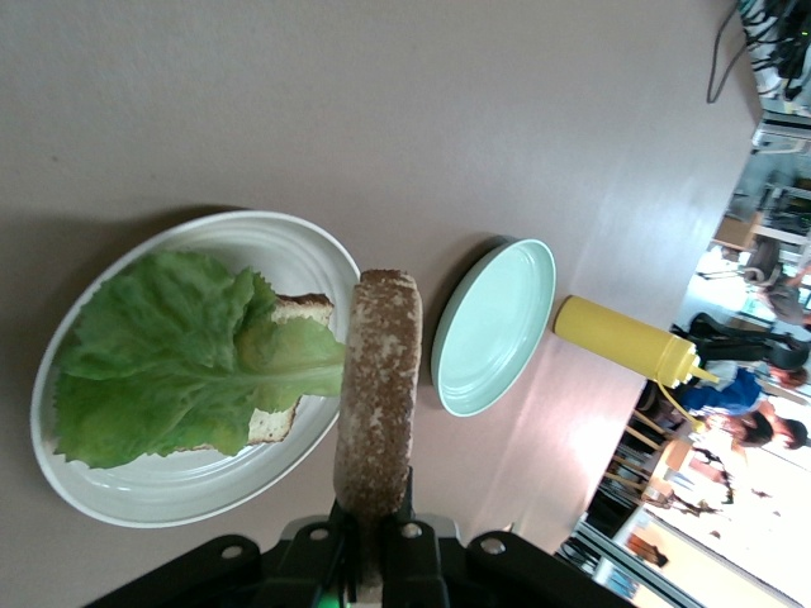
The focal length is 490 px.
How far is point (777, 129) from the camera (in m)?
1.099
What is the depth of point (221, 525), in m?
0.359
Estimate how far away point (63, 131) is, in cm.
20.3
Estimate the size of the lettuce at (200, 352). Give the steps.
Real size ≈ 15.5 cm
Edges: (59, 368), (334, 338)
Size in the image = √((334 − 59)² + (368 − 338)²) = 277 px
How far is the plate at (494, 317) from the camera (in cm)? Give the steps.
Real size ≈ 19.3 cm
Edges: (448, 411), (534, 240)
Size in the image = √((534 − 448)² + (411 − 240)²) = 191 px
Distance from the camera = focal length × real size / size in the image = 490 × 19.3 / 191 = 49.5 cm
